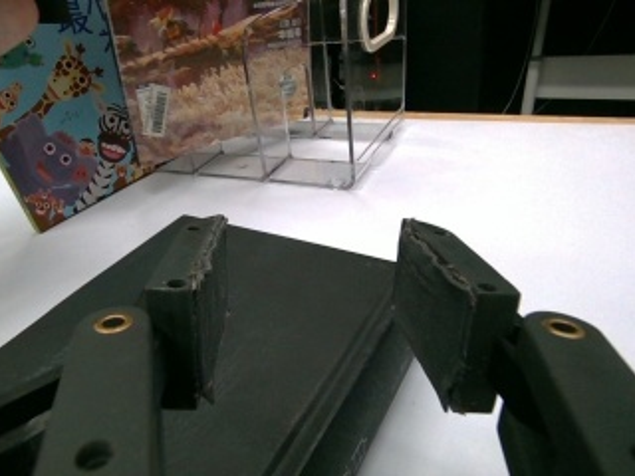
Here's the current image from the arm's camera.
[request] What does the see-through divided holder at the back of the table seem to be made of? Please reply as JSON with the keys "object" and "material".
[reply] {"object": "see-through divided holder", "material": "clear plastic"}
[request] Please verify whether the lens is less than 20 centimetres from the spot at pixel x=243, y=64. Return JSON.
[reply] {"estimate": false}
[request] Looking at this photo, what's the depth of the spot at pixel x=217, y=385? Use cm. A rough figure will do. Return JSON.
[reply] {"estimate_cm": 15}
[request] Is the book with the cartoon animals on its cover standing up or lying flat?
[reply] It is standing upright on the table.
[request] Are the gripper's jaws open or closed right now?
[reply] The gripper is open, with a clear gap between its two jaws.
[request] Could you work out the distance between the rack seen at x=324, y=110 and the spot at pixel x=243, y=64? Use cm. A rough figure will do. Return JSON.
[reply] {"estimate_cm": 11}
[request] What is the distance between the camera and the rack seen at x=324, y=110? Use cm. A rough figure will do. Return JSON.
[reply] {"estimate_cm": 46}
